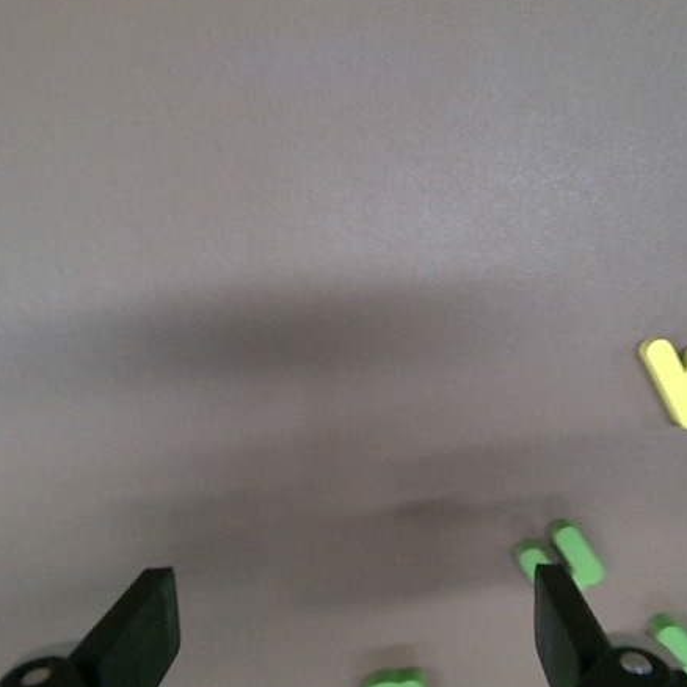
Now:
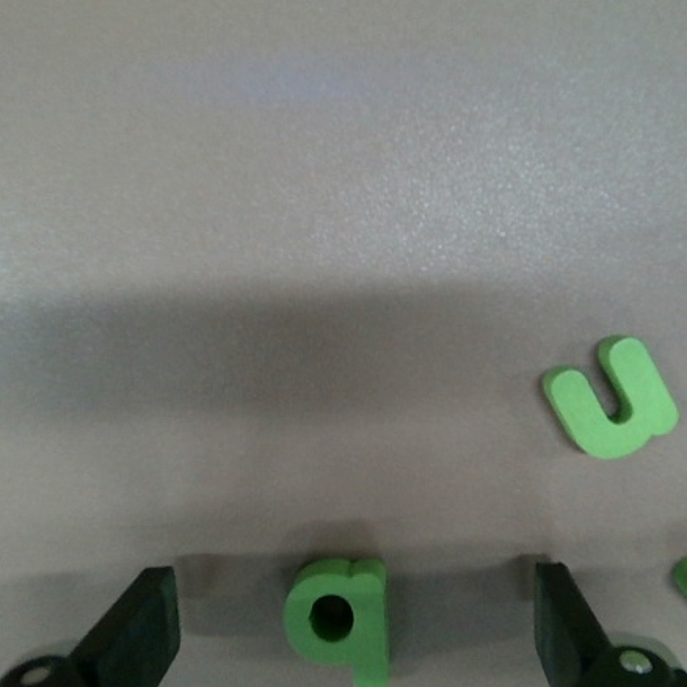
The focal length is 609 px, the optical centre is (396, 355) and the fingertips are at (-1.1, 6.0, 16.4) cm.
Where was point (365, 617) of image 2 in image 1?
out of view
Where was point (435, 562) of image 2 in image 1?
[457, 667]
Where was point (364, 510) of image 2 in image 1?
[405, 638]
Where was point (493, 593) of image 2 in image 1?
[502, 684]
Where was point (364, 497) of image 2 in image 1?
[402, 626]
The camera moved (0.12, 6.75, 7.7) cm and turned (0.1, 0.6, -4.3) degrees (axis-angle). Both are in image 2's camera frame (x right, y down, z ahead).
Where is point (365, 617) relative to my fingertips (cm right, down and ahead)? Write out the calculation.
Match in image 1: out of view, so can't triangulate
Estimated depth ~ 13.9 cm
Right of the camera = (x - centre x) * depth / focal length = (365 - 396) * 13.9 / 609 = -0.7 cm
Down from the camera = (y - centre y) * depth / focal length = (617 - 355) * 13.9 / 609 = 6.0 cm
From the fingertips = (right, down, depth) - fingertips = (-0.7, 6.0, 13.9) - (-1.1, 6.0, 16.4) = (0.4, 0.0, -2.5) cm
Would closing now pinch that exact spot? yes
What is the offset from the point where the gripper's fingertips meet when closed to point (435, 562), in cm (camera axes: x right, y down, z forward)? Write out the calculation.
Match in image 1: (457, 667)
Lens distortion: small
With the camera's turn undone = (457, 667) rotated by (-0.1, -0.6, 4.3) degrees = (427, 672)
Parallax in y = 672 - 562 = 110 px
Pixels from centre = 672 - 355 = 317 px
Depth = (focal length * move down - pixels from centre * move ahead) / parallax = (609 * 6.75 - 317 * 7.7) / 110 = (4110.75 - 2440.9) / 110 = 1669.85 / 110 = 15.2 cm
Right of the camera = (x - centre x) * depth / focal length = (435 - 396) * 15.2 / 609 = 1.0 cm
Down from the camera = (y - centre y) * depth / focal length = (562 - 355) * 15.2 / 609 = 5.2 cm
From the fingertips = (right, down, depth) - fingertips = (1.0, 5.2, 15.2) - (-1.1, 6.0, 16.4) = (2.1, -0.8, -1.2) cm
Would closing now pinch that exact spot? maybe
